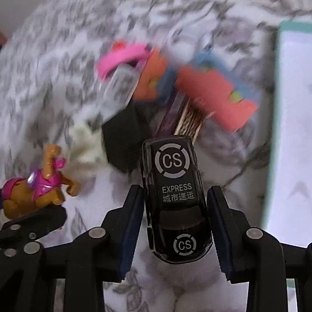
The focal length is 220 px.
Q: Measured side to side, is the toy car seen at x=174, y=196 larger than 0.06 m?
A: No
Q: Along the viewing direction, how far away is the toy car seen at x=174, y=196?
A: Its depth is about 10.0 cm.
